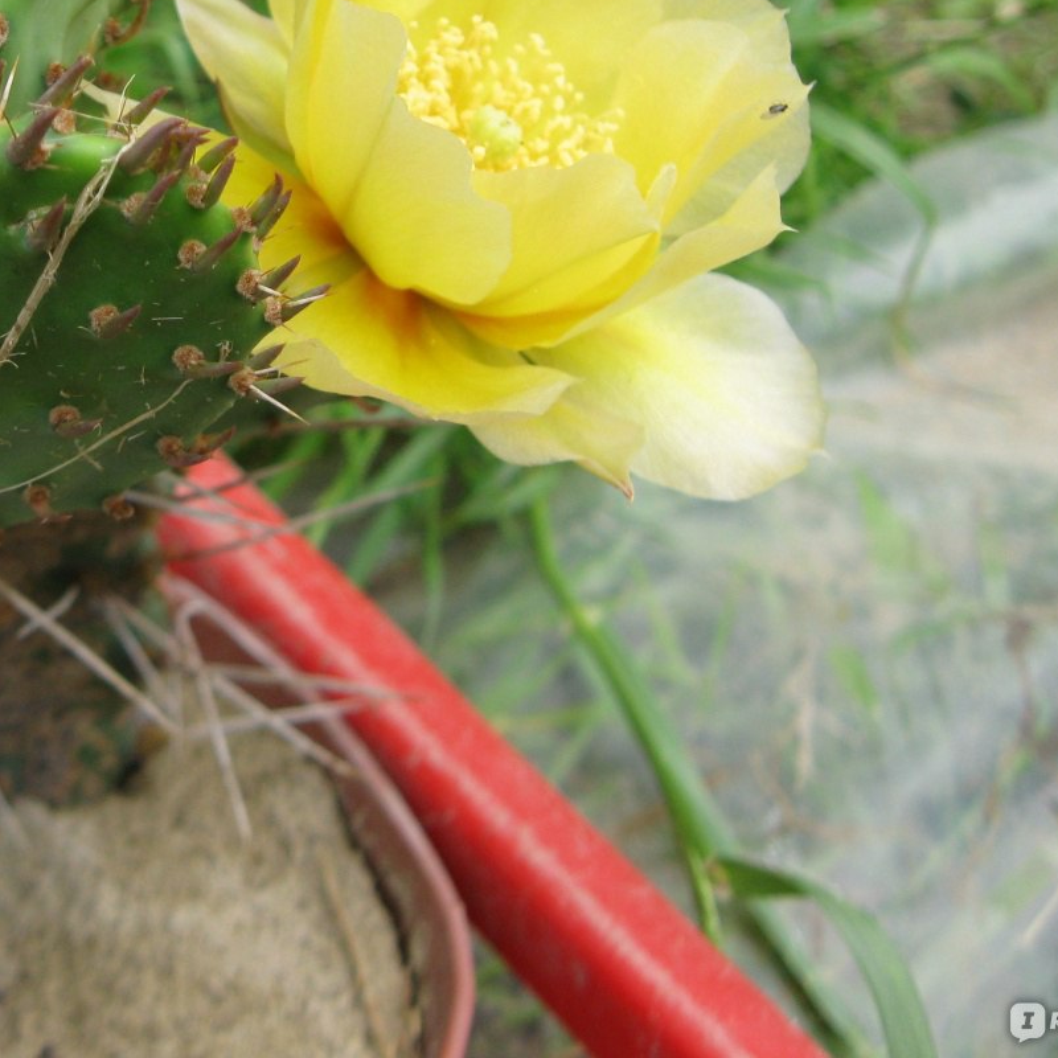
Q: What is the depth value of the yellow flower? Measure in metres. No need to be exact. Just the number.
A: 0.26
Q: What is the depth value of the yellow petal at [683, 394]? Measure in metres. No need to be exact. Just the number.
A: 0.25
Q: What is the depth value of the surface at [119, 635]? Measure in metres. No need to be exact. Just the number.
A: 0.30
